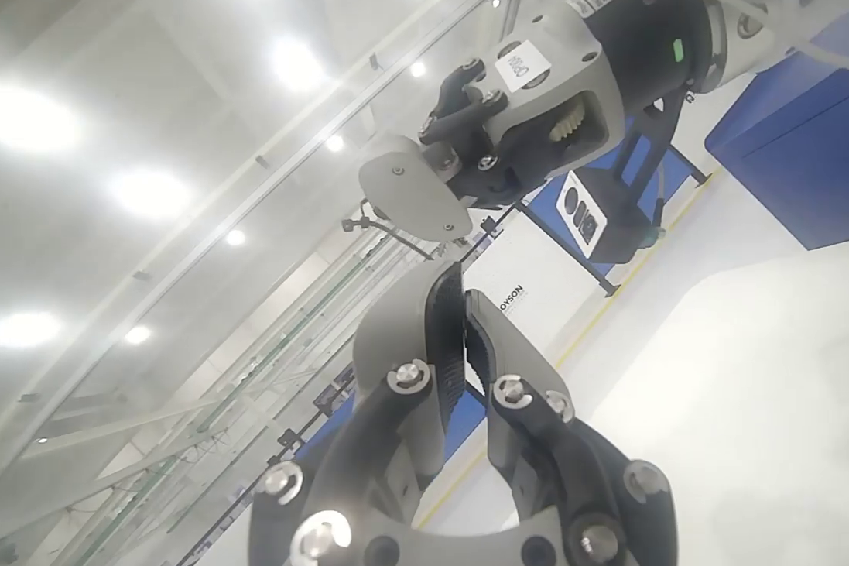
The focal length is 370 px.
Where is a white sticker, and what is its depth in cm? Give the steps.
Location: (525, 64)
Endpoints: (502, 77), (540, 53)
Span in pixels = sqrt((540 - 502)**2 + (77 - 53)**2) = 45 px
True span ~ 1.8 cm
Distance = focal length * true span / span in pixels = 370 * 1.8 / 45 = 14.8 cm
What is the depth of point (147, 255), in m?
4.143
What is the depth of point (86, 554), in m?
5.025
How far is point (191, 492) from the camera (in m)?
5.509
